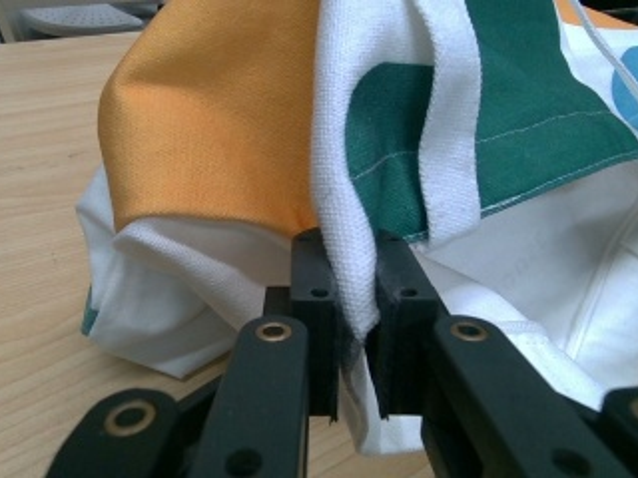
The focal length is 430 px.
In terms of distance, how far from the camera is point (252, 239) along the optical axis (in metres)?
0.127

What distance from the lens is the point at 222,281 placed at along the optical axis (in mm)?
131

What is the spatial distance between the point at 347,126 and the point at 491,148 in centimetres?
7.7

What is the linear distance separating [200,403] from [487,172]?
122 millimetres

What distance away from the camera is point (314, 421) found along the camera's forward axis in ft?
0.623

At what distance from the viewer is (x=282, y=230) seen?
0.124 m

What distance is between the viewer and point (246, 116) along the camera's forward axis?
0.131m

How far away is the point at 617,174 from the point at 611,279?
6.5cm

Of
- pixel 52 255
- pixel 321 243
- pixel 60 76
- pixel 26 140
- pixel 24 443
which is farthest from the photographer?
pixel 60 76

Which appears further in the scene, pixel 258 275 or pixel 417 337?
pixel 258 275

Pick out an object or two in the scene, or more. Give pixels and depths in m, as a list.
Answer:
- bag (206,150): 0.124 m

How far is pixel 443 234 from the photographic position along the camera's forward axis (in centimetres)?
12.8

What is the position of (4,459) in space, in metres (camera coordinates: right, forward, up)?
(-0.124, 0.164, -0.087)

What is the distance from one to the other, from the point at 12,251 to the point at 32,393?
0.091 metres

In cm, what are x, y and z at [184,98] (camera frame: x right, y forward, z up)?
(-4.1, 12.8, 4.2)

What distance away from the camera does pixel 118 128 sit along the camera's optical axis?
0.387 feet

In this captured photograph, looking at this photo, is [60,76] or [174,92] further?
[60,76]

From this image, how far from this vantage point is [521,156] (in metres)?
0.165
